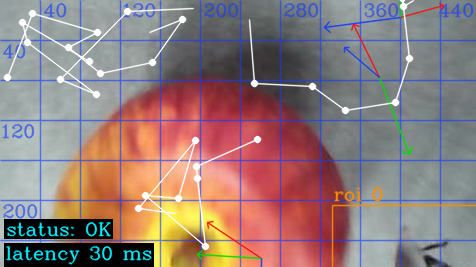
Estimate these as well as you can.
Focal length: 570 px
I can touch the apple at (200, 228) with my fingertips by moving 0 centimeters left, 1 centimeter up and 0 centimeters back.
